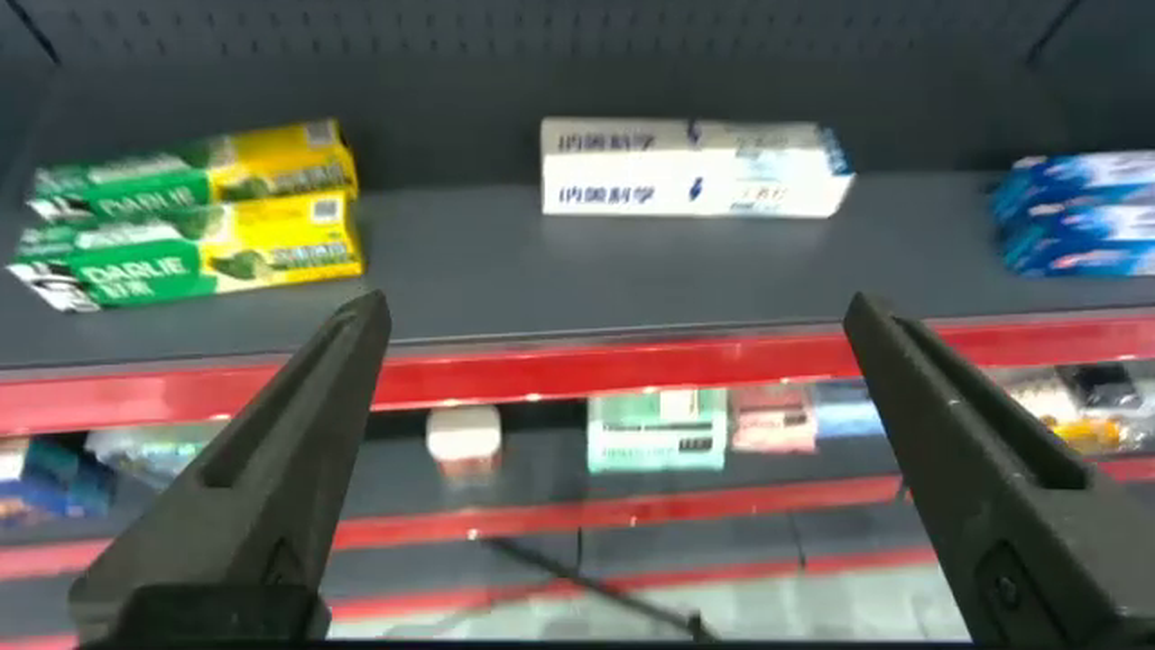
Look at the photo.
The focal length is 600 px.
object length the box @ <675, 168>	21.3 cm
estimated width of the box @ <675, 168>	6.5 cm
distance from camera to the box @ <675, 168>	40.2 cm
